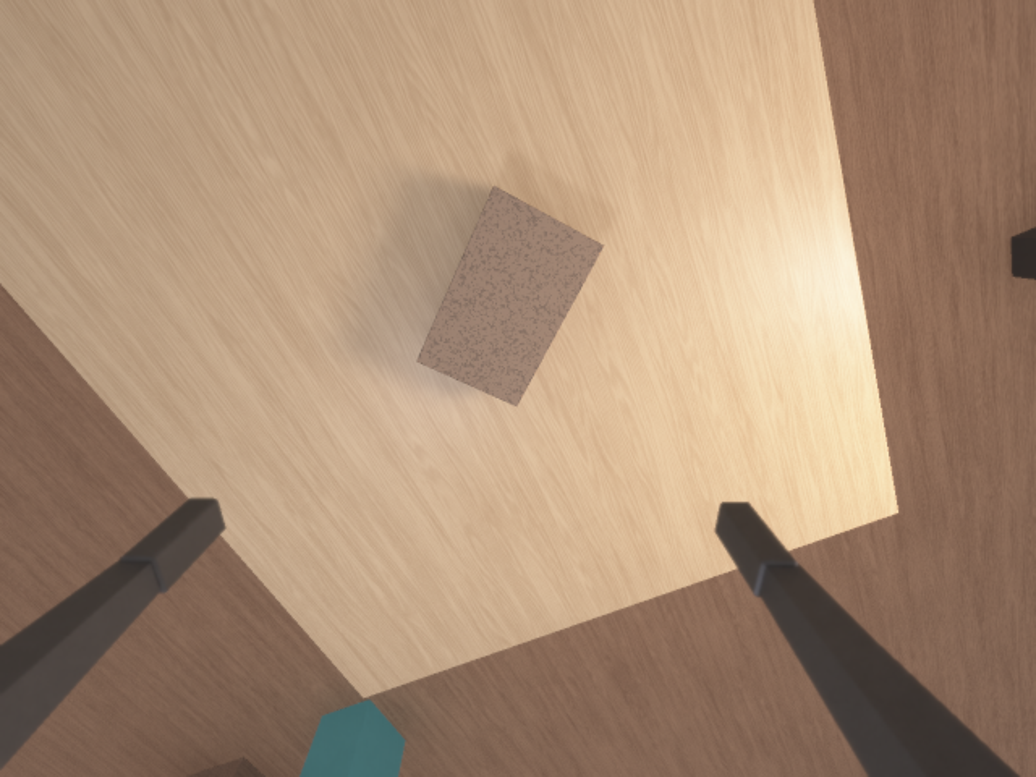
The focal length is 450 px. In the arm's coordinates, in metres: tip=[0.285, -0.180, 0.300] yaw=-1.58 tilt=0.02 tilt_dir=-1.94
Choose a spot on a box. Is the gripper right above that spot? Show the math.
Box: pixel (509, 297)
Spot straight below the gripper: (497, 293)
Error right in the picture: about 0.009 m
Error up in the picture: about -0.002 m
Picture right, in the arm's axes = (cos(yaw), sin(yaw)) = (cos(-1.58), sin(-1.58)) = (-0.009, -1.000)
Picture up, in the arm's axes = (-sin(yaw), cos(yaw)) = (1.000, -0.009)
Move = error right * picture right + error up * picture up = 0.009 * (-0.009, -1.000) + (-0.002) * (1.000, -0.009) = (-0.002, -0.009) m
New position = tip + move = (0.285, -0.180) + (-0.002, -0.009) = (0.283, -0.189) m
Length of the move = sqrt((-0.002)^2 + (-0.009)^2) = 0.009 m
Lined up (within 0.02 m)? 0.009 < 0.02, so yes
